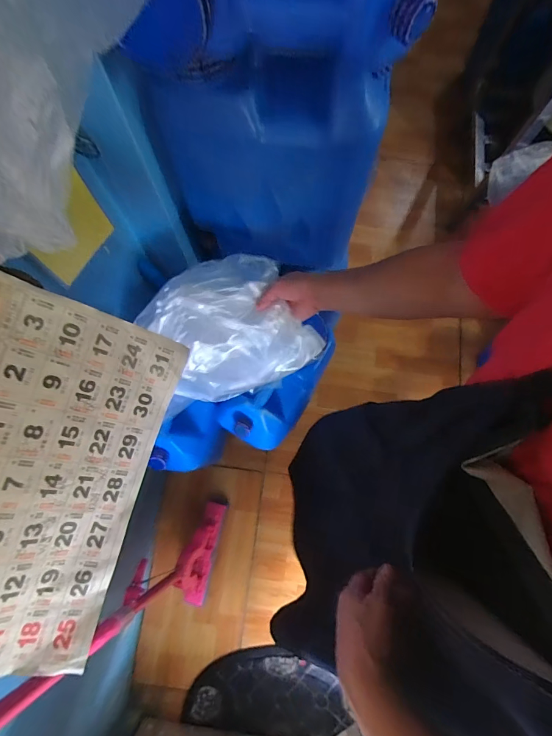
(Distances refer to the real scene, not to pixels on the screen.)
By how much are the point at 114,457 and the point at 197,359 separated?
0.25 m

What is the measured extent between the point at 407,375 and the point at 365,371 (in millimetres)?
143

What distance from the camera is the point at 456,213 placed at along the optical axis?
1.22 metres

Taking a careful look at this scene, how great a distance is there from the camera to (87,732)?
745 millimetres

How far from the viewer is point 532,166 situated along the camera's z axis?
94.0cm

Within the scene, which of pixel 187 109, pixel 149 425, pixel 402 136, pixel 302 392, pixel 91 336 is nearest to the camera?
pixel 91 336

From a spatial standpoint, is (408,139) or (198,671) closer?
(198,671)

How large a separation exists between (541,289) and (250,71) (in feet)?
1.39

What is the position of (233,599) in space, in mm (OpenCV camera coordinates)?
(-125, 676, 1049)

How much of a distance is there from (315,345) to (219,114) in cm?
37.1

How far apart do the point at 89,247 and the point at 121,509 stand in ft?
1.30

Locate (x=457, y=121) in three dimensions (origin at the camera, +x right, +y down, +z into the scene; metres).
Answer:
(0.709, -0.964, 1.408)

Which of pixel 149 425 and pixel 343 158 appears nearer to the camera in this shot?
pixel 149 425

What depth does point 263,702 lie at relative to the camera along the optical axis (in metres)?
0.96

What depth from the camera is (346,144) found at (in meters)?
0.49

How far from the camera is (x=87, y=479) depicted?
1.221 feet

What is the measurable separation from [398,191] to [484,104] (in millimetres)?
358

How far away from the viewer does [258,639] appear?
39.88 inches

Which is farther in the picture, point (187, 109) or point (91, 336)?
point (187, 109)

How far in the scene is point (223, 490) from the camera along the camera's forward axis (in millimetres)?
1097

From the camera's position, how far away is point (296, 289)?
1.830 ft

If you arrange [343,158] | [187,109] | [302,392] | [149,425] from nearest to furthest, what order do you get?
[149,425], [187,109], [343,158], [302,392]

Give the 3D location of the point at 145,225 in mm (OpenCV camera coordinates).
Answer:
(-249, -272, 689)
